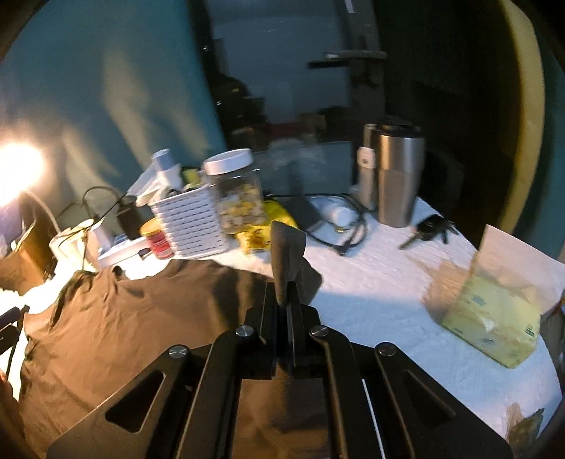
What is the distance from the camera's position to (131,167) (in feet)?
1.081

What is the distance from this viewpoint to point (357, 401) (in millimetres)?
44

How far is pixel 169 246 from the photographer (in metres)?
0.351

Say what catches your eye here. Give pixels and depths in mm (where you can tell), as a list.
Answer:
- yellow tissue pack (491, 318)
- white-covered table (371, 318): 208 mm
- shirt (124, 335): 216 mm
- steel tumbler (399, 177): 274 mm

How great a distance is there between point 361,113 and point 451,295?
1.221 ft

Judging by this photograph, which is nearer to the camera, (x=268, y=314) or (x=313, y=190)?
(x=268, y=314)

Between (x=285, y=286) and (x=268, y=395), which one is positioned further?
(x=268, y=395)

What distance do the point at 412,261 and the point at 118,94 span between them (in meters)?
0.510

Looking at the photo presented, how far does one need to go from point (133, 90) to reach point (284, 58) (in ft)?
0.904

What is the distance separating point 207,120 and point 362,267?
0.996 ft

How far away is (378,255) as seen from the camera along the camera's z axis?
28.2 centimetres

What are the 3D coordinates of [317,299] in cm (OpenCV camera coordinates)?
(4.4, 7.2, 24.2)

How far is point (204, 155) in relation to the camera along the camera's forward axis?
0.326 m

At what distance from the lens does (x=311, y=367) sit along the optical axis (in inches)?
2.57

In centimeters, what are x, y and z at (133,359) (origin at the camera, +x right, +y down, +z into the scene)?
(-17.2, 14.4, 18.5)

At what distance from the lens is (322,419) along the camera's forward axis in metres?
0.132

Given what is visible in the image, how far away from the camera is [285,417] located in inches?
5.40

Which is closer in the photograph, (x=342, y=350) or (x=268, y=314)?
(x=342, y=350)
